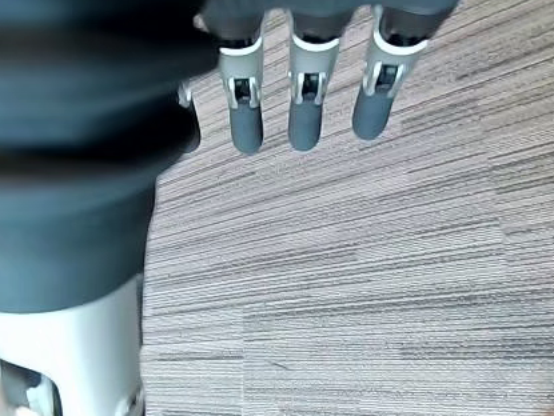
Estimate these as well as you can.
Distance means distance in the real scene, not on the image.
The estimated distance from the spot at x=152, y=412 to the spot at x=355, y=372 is 44.0cm.
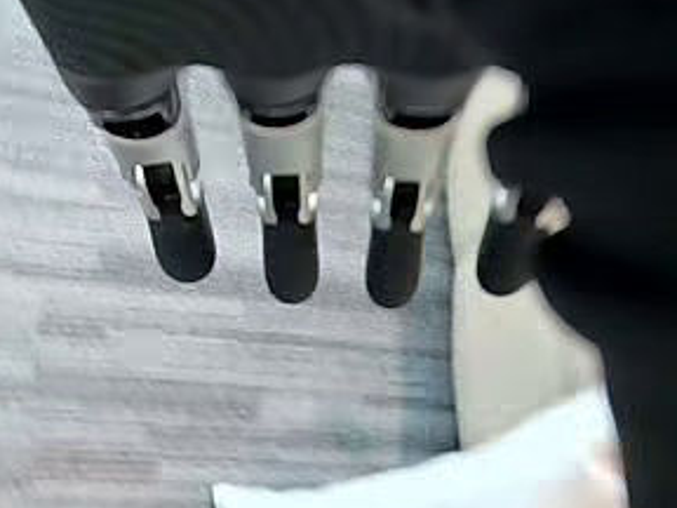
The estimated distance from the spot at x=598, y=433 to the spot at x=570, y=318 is 28.6cm.
